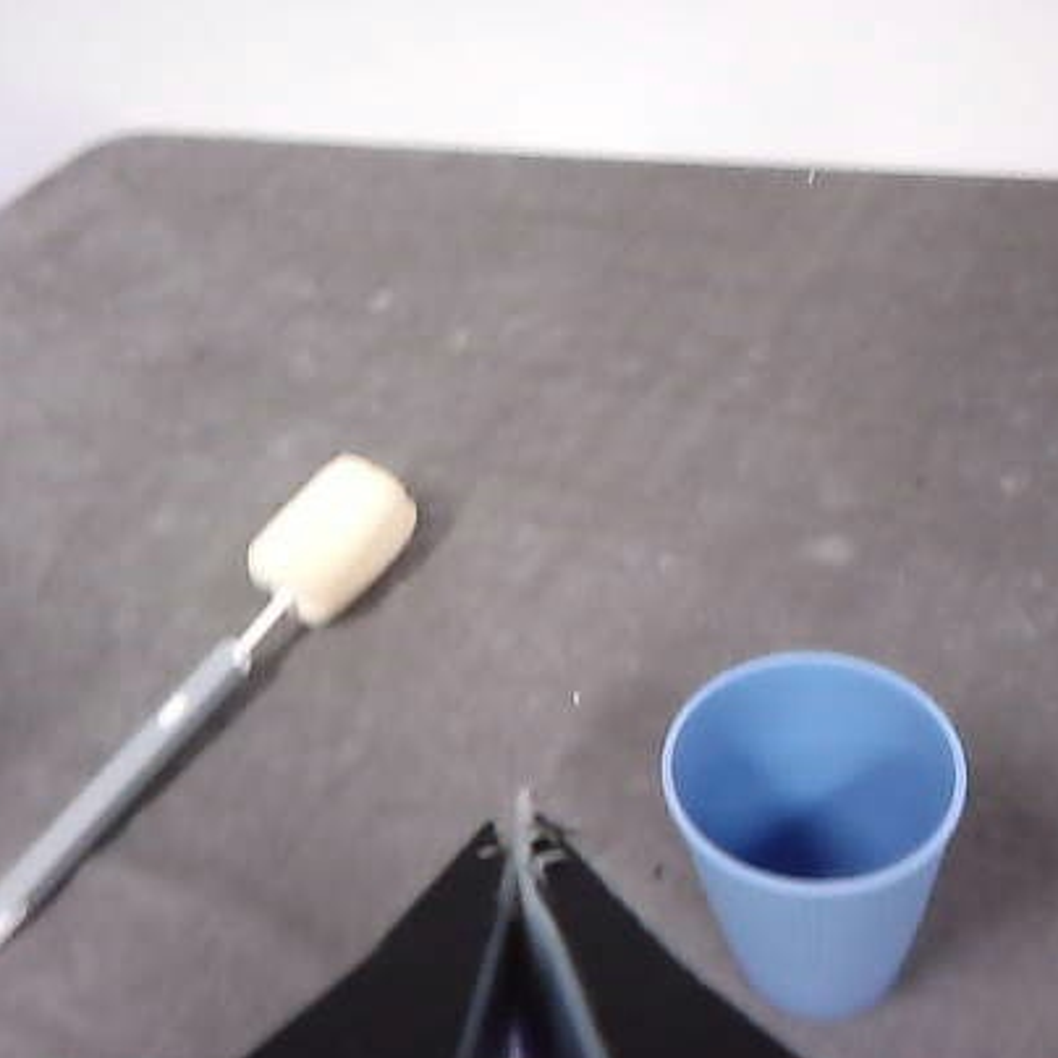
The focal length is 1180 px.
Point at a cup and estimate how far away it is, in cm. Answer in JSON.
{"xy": [815, 779], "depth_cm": 38.5}
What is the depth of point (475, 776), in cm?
48.9
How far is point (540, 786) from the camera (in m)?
0.479
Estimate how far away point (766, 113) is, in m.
0.744
